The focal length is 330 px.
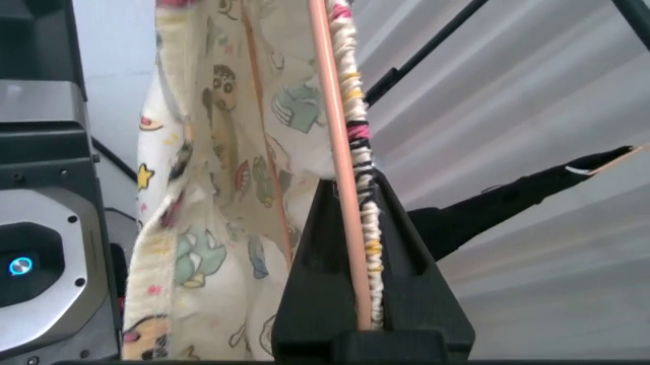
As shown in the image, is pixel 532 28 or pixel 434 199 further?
pixel 434 199

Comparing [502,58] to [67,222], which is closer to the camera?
[67,222]

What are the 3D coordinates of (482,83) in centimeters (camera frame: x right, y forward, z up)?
(62.7, 127.7, 38.8)

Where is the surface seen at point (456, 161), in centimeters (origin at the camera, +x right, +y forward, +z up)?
(56.9, 139.6, 8.8)

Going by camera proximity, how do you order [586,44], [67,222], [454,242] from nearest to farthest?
[67,222] < [454,242] < [586,44]

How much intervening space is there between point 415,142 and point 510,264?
661 millimetres

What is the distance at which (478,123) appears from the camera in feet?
4.28

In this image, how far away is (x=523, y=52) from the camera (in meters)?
1.14

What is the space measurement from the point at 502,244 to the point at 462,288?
268 mm

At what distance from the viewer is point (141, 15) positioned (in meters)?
1.33

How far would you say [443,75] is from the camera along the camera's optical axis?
1.41 m

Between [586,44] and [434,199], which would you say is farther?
[434,199]

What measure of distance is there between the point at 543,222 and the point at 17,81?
138.2 centimetres

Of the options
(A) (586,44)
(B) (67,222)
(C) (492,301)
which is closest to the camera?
(B) (67,222)

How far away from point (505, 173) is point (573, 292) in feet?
1.48

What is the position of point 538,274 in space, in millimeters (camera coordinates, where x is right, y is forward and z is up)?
(762, 1143, -326)

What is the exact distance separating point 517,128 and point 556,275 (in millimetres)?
527

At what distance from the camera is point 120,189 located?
1.01m

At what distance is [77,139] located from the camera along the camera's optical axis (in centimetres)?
33.5

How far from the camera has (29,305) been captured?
10.43 inches

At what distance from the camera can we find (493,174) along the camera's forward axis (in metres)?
1.27

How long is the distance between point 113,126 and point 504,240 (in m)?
1.48

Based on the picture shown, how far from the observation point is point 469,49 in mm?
1302
